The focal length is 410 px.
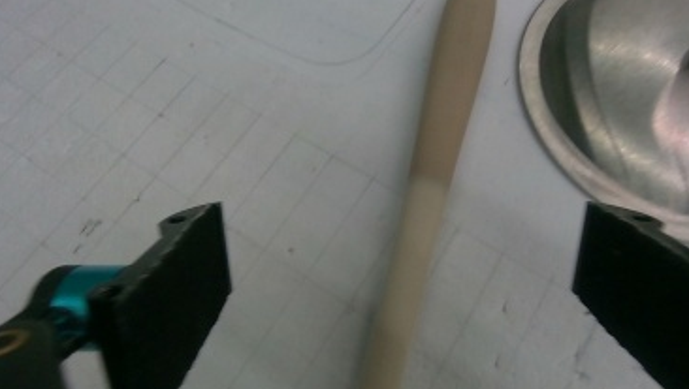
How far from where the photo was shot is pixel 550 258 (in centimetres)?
14.9

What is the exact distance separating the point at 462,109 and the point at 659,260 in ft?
0.34

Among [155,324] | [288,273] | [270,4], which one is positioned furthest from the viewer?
[270,4]

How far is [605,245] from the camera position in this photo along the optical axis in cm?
8.6

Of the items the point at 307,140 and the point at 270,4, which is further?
the point at 270,4

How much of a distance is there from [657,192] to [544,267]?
0.177ft

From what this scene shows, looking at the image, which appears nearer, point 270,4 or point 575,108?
point 575,108

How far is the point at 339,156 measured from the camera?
0.17 meters

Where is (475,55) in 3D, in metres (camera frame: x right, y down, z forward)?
(0.055, -0.058, 0.171)

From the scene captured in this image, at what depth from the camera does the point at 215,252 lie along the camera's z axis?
9.4 centimetres

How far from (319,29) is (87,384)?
17.1 cm

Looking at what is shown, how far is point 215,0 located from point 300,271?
5.69 inches

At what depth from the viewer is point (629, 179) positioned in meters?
0.15

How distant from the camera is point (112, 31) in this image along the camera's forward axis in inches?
8.07

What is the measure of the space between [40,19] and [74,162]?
0.290ft

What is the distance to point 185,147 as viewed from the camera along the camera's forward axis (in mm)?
177

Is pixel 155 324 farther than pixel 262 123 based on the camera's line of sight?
No

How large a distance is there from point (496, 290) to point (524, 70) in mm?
98

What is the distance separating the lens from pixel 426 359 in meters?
0.14

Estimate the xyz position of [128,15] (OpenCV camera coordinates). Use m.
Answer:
(-0.107, -0.089, 0.208)

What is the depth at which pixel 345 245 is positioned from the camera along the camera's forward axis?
0.16 metres

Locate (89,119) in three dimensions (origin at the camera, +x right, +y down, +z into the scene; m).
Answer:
(-0.114, -0.034, 0.186)

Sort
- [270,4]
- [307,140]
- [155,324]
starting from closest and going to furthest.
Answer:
[155,324] < [307,140] < [270,4]
